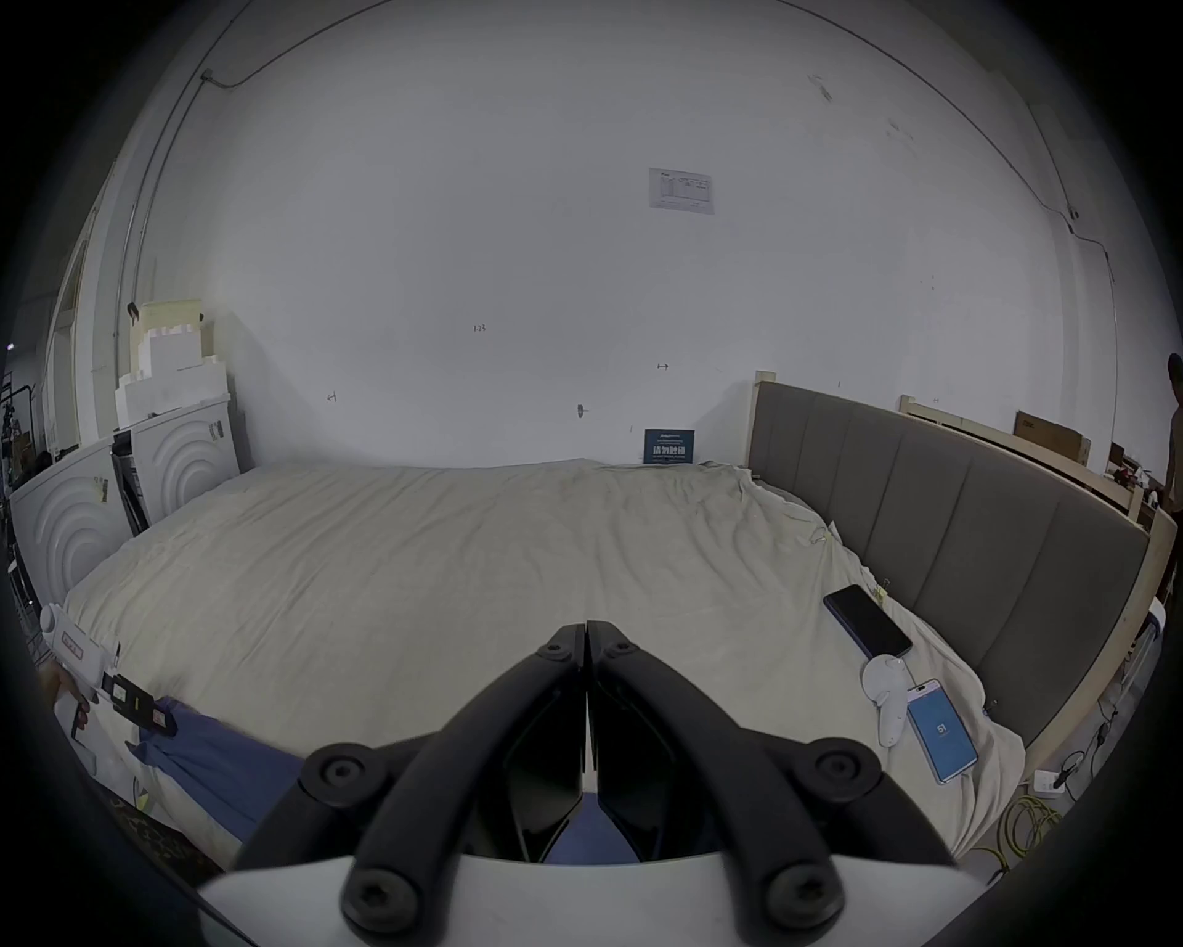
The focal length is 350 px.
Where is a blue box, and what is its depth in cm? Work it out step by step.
Location: (663, 445)
Edges: (644, 446), (693, 446)
Size in pixels = 693 − 644 = 49 px
Physical size ≈ 17.7 cm
Depth = focal length × physical size ÷ size in pixels = 350 × 17.7 ÷ 49 = 126.4 cm
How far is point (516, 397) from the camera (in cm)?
114.1
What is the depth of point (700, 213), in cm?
94.0
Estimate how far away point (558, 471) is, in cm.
109.3
